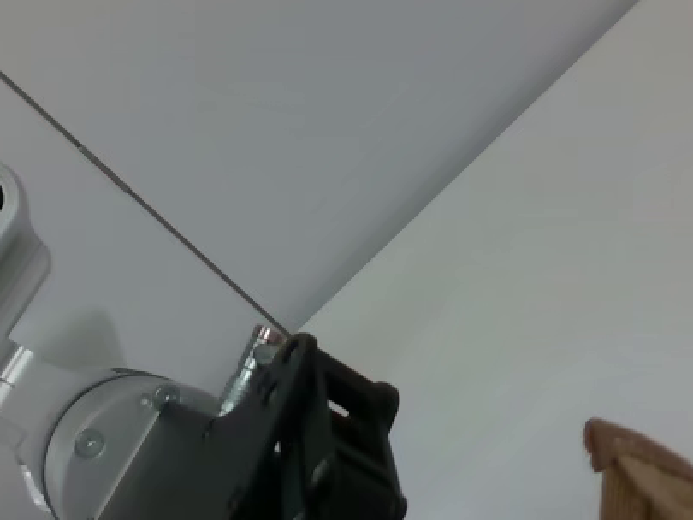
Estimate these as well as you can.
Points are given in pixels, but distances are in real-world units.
The distance of the point at x=587, y=74 from the point at x=247, y=7 is about 25.4 cm.
The depth of the point at x=587, y=74 exceeds that of the point at x=544, y=413 by 20.4 cm.
The depth of the point at x=247, y=7 is 71.9 cm.
Along the optical axis, the point at x=394, y=38 is offset behind the point at x=553, y=491 by 23.2 cm.
The picture puts the point at x=228, y=163 at a depth of 75.3 cm.
The distance between the lens and the point at x=502, y=142 is 78.3 cm.
